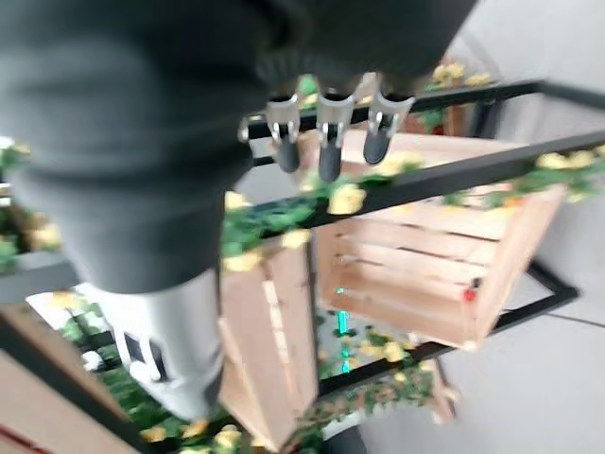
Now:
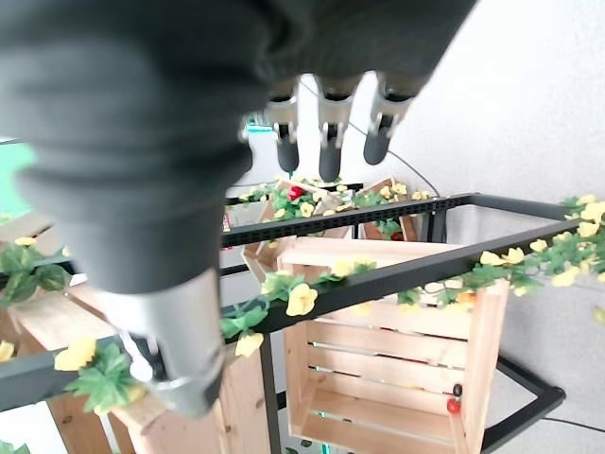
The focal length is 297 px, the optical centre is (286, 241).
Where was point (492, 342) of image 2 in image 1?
[526, 245]
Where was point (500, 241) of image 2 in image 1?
[564, 142]
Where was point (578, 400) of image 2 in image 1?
[590, 300]
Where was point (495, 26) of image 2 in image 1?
out of view
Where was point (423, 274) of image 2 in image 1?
[473, 176]
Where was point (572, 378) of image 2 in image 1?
[592, 280]
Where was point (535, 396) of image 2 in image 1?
[552, 293]
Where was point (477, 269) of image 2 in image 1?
[534, 172]
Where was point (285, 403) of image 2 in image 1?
[317, 282]
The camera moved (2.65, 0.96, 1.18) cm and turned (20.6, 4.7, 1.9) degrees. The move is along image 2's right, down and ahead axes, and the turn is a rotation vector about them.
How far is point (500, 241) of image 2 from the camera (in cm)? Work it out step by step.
In image 1: (564, 142)
Lens distortion: small
Without the rotation = (564, 142) rotated by (-20.6, -4.7, -1.9) degrees = (507, 247)
Disparity in x = 507 − 500 = 7 px, too small to triangulate
Depth ≈ 51.2 cm
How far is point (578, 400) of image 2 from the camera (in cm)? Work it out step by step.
In image 1: (590, 300)
Lens distortion: small
Without the rotation = (590, 300) rotated by (-20.6, -4.7, -1.9) degrees = (584, 403)
Disparity in x = 584 − 578 = 6 px, too small to triangulate
Depth ≈ 81.6 cm
